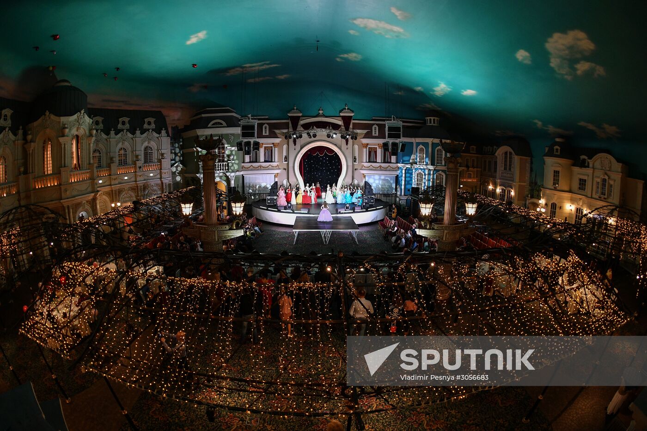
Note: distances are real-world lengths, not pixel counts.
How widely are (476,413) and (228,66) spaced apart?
57.0 ft

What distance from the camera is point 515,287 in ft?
38.1

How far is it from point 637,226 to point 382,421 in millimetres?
8741

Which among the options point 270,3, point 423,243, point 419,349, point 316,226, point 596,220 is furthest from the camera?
point 316,226

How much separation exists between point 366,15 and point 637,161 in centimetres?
1011

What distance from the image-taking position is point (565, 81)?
1155cm

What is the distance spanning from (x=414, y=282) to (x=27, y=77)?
1314cm

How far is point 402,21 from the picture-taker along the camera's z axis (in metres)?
12.6

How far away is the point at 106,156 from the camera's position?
2092 centimetres

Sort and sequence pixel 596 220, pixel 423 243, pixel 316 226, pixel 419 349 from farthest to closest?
pixel 316 226
pixel 423 243
pixel 596 220
pixel 419 349

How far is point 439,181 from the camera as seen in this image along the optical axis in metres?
27.3

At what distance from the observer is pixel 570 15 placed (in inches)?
339

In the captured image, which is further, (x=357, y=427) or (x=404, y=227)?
(x=404, y=227)

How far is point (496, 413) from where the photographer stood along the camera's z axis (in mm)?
6992

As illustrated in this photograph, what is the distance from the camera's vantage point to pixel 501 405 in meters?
7.18

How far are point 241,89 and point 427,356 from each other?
20871mm

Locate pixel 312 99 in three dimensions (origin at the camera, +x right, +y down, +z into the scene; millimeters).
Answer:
(-720, -7693, 28344)

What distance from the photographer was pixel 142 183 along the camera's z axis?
23.1 meters

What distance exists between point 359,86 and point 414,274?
1698cm

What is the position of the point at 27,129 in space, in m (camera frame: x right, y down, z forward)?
(-9.72, -2.84, 14.04)

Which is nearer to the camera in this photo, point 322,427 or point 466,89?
point 322,427

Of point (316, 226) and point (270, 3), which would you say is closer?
point (270, 3)

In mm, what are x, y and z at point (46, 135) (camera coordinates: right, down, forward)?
(-9567, -2777, 14758)
